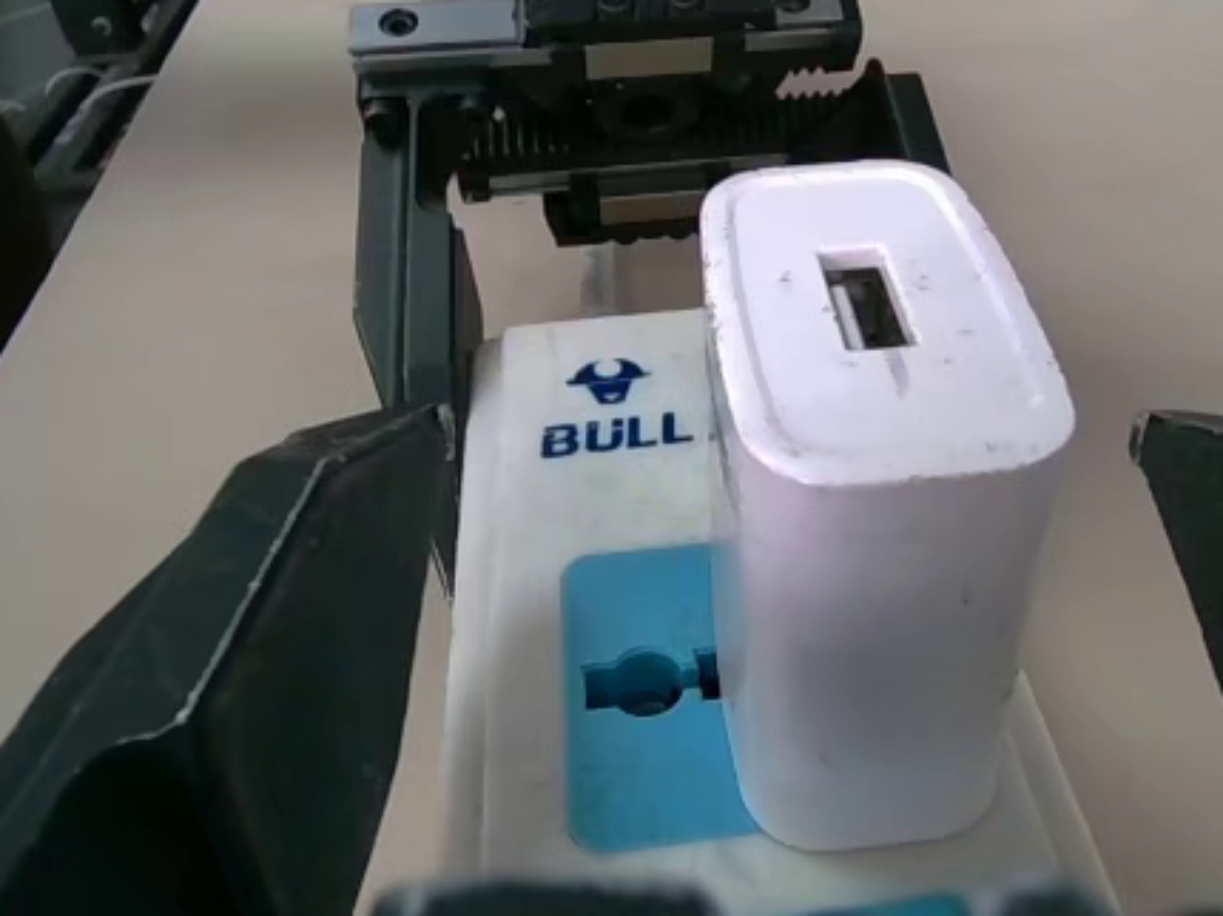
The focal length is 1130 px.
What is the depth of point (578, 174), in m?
0.186
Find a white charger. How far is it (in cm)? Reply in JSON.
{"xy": [874, 502], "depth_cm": 8.1}
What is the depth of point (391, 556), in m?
0.084
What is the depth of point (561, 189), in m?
0.190
